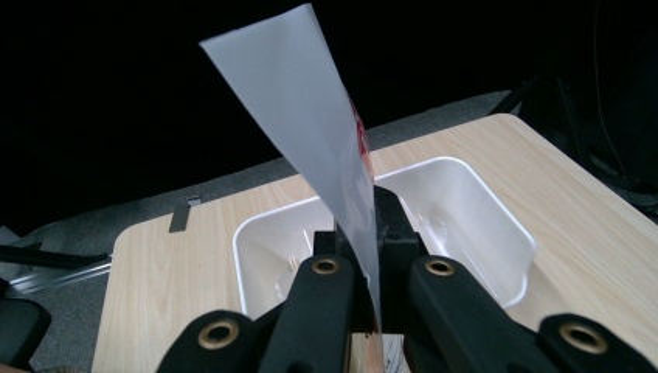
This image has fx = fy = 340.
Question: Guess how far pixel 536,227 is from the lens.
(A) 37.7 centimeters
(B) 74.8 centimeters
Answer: (A) 37.7 centimeters

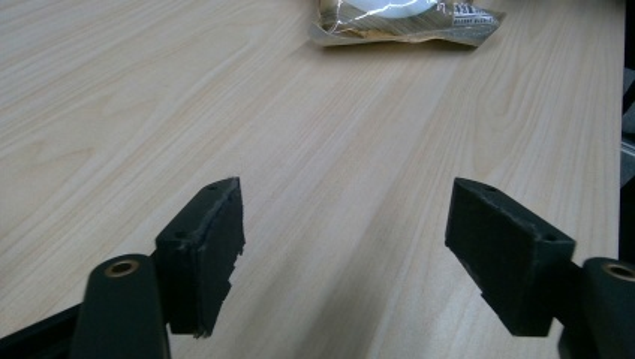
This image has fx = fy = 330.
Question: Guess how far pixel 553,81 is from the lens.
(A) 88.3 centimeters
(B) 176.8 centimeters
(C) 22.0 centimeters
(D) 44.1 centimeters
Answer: (C) 22.0 centimeters

